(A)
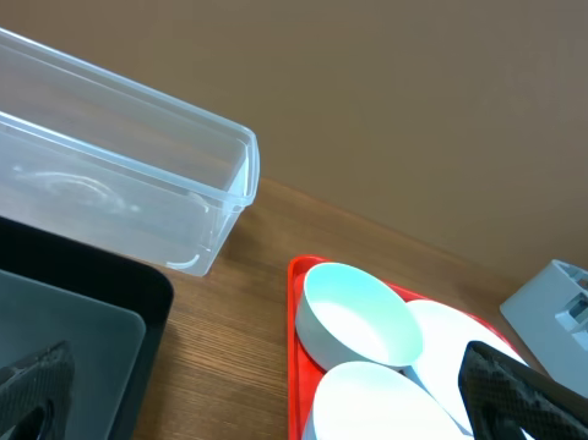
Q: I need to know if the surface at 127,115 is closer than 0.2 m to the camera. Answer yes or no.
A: no
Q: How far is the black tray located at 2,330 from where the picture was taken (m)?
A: approximately 0.237 m
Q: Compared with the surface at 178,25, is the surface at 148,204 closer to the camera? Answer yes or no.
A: yes
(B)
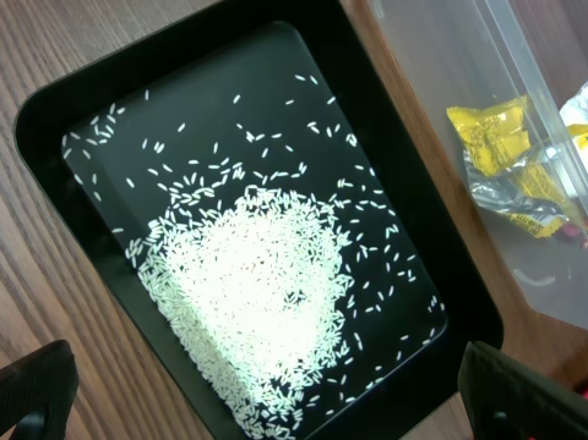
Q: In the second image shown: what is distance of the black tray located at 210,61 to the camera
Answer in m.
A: approximately 0.240 m
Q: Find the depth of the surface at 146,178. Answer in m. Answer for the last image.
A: approximately 0.231 m
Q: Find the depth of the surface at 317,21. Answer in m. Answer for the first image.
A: approximately 0.518 m
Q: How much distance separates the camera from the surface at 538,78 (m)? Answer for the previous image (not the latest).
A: approximately 0.561 m
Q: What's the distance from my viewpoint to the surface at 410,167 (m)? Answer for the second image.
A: approximately 0.249 m
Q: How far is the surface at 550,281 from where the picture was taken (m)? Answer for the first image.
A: approximately 0.547 m
